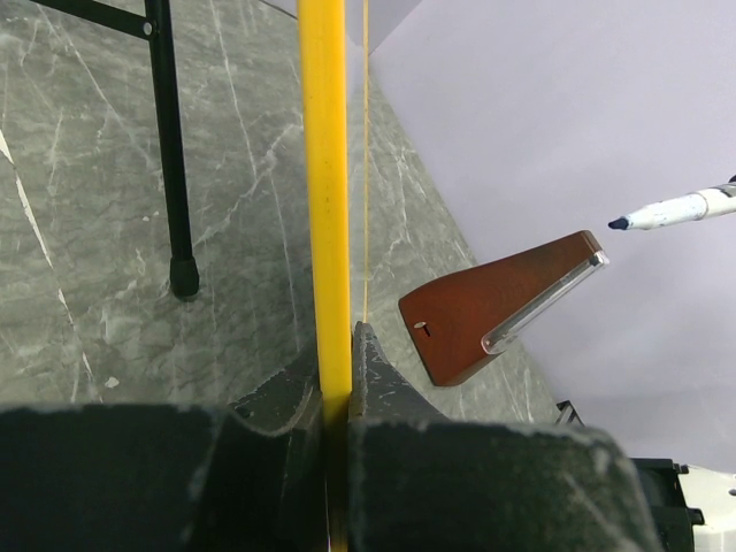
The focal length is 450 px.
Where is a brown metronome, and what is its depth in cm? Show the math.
Pixel: (464, 316)
Endpoints: (416, 346), (603, 253)
Apparent span = √((603 - 416)² + (346 - 253)²) = 209 px
True span ≈ 20.2 cm
Distance from the camera = focal length · true span / apparent span = 450 · 20.2 / 209 = 43.5 cm
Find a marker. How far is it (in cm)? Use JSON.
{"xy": [711, 201], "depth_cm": 14.2}
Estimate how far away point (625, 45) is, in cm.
61.5
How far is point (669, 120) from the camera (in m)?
0.598
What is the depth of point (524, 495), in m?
0.031
